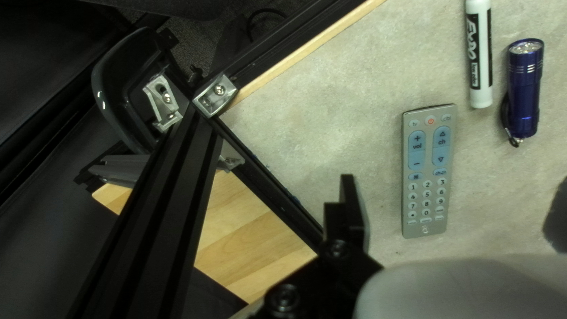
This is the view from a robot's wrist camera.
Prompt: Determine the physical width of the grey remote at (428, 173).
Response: 0.049 m

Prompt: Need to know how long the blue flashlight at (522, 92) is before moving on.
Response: 0.098 m

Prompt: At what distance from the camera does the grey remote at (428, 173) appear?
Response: 0.337 m

